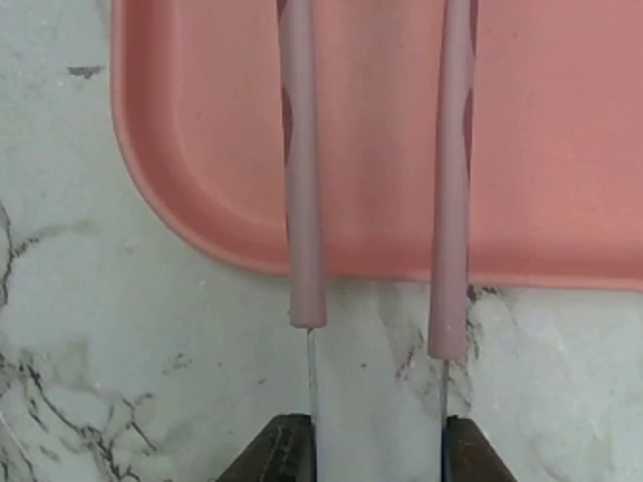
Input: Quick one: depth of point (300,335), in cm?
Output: The camera is 18.7 cm from point (300,335).
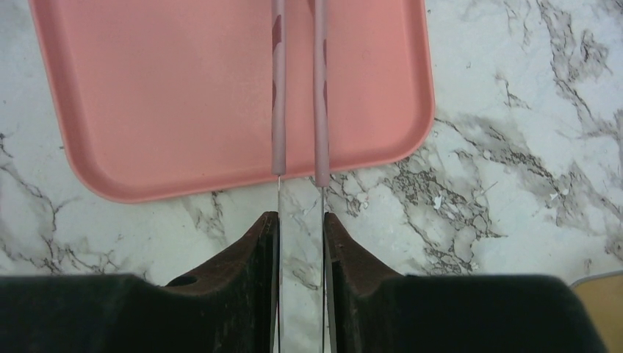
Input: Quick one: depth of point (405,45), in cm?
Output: The camera is 20.2 cm from point (405,45).
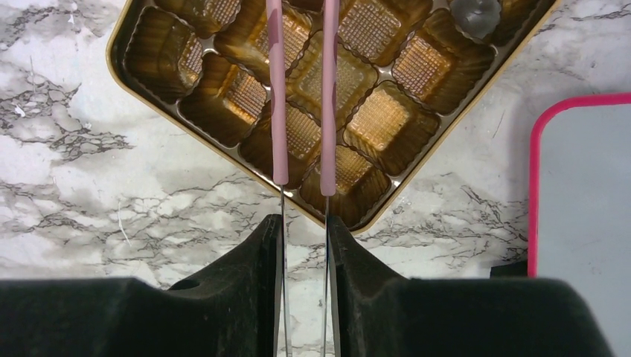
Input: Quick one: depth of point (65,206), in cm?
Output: The camera is 27.1 cm from point (65,206).
